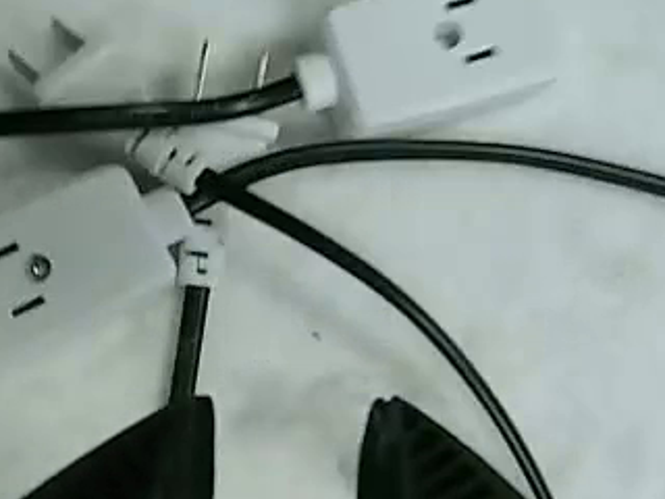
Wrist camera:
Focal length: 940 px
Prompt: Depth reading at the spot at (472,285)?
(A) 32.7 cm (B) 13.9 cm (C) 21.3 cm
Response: C

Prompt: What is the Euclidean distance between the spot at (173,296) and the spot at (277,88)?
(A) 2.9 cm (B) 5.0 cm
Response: B

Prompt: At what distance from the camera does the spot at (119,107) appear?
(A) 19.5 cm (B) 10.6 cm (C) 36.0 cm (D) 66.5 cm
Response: A

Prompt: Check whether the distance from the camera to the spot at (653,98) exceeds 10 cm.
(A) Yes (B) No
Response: A

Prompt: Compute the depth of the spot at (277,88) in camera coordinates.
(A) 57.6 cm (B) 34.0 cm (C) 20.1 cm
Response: C

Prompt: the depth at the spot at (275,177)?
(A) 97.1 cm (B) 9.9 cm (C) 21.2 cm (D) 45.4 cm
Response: C

